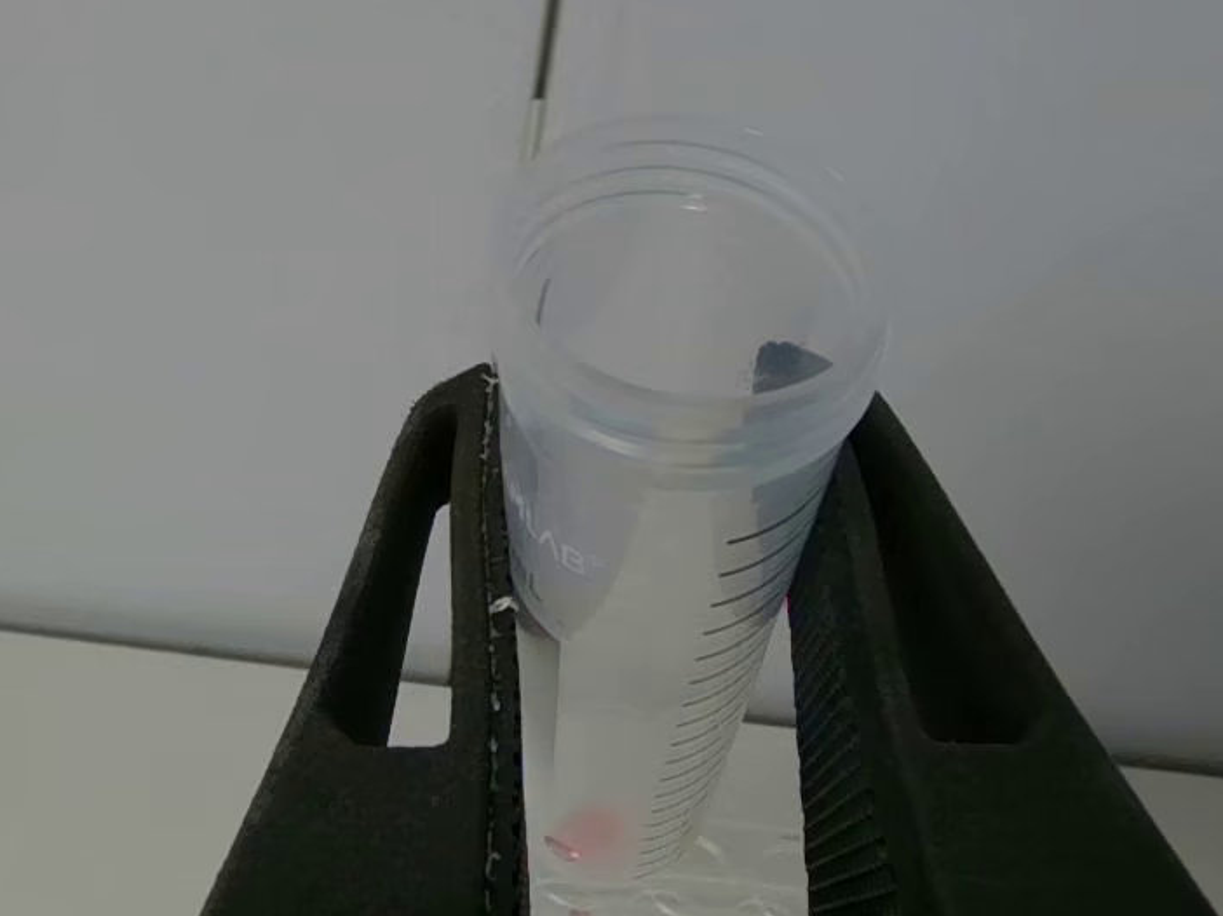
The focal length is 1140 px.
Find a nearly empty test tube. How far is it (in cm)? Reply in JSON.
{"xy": [671, 502], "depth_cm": 7.4}
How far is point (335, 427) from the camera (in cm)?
42.5
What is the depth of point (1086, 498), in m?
0.442
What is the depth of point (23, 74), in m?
0.336
